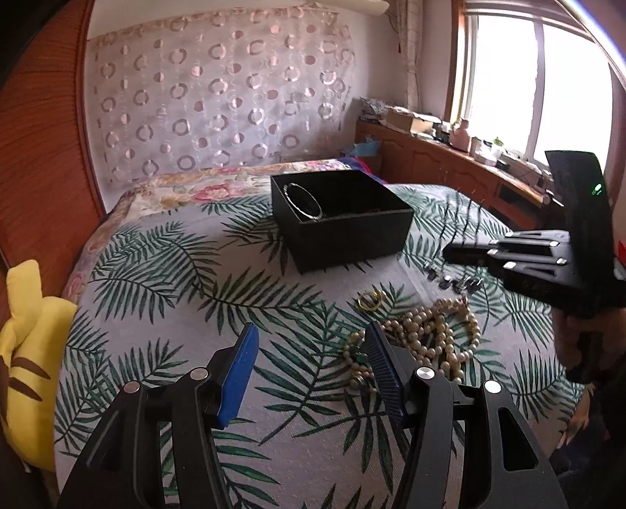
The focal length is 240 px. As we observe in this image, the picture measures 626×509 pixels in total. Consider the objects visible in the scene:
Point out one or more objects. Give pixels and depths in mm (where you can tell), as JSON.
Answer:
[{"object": "wooden cabinet", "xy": [450, 172], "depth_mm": 1275}, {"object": "wooden headboard", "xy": [39, 157]}, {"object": "box", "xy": [352, 243], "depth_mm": 231}, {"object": "yellow plush toy", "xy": [27, 352]}]

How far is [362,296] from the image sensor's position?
0.710 feet

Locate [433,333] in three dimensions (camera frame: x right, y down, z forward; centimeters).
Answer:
(10.5, 5.8, 18.5)

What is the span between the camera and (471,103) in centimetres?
132.6

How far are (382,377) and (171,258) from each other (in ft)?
0.827

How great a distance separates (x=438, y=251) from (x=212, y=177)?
1.269m

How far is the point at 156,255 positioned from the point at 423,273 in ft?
1.022

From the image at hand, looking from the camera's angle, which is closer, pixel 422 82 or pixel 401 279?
pixel 401 279

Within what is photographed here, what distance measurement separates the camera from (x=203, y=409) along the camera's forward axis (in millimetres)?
60

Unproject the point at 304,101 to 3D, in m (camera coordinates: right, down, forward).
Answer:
(-0.069, -1.425, 1.734)

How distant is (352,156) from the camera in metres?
1.799

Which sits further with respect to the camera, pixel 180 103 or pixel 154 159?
pixel 154 159

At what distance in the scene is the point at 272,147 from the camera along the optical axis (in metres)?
1.932

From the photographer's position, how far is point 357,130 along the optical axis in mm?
2050

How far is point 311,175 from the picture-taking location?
0.300 metres

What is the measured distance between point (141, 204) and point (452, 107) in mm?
2258

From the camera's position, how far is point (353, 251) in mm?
239

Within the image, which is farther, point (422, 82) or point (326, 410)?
point (422, 82)
